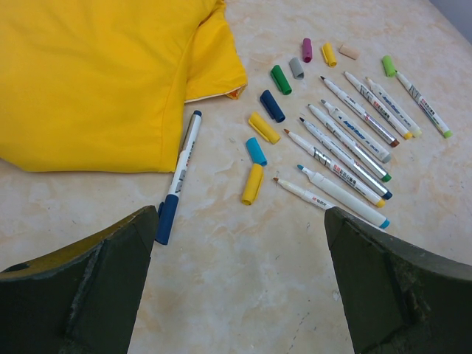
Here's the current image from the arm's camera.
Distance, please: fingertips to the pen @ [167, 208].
10.6 centimeters.
